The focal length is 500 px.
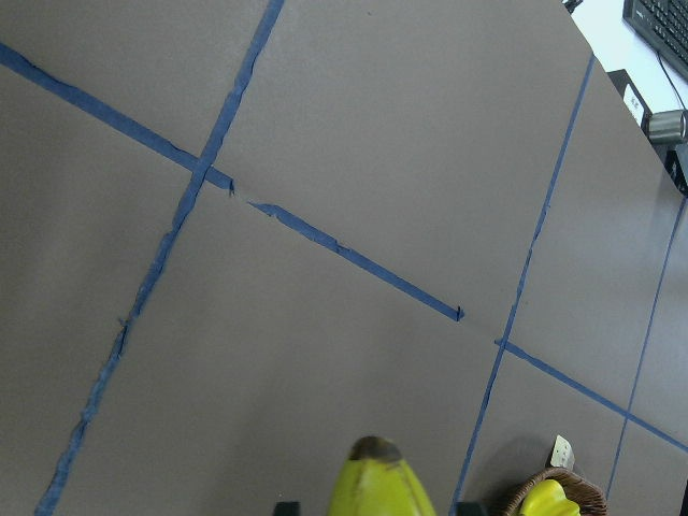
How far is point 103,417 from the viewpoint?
11.90 inches

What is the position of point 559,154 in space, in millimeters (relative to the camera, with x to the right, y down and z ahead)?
(261, -130, 608)

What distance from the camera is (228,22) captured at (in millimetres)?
332

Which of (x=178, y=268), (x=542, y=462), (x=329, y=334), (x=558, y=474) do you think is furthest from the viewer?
(x=542, y=462)

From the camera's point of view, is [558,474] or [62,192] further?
[558,474]

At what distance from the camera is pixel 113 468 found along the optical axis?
0.308m

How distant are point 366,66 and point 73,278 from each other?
0.890 feet

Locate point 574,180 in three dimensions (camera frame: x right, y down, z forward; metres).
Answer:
(0.292, -0.103, 0.636)

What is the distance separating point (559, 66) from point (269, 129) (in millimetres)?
412

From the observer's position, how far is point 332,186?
1.302ft

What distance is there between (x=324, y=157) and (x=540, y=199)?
316 mm

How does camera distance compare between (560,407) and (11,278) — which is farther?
(560,407)

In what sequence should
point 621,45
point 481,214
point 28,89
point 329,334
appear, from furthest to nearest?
point 621,45
point 481,214
point 329,334
point 28,89

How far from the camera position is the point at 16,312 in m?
0.270

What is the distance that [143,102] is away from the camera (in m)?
0.302

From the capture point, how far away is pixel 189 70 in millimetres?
318

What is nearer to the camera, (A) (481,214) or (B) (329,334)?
(B) (329,334)

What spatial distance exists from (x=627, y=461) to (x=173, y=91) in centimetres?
87.6

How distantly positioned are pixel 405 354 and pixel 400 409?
0.170 ft

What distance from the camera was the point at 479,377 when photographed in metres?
0.540

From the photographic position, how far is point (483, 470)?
55.8cm

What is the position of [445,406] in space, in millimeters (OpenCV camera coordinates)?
(102, 148, 507)

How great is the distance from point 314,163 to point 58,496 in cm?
27.3
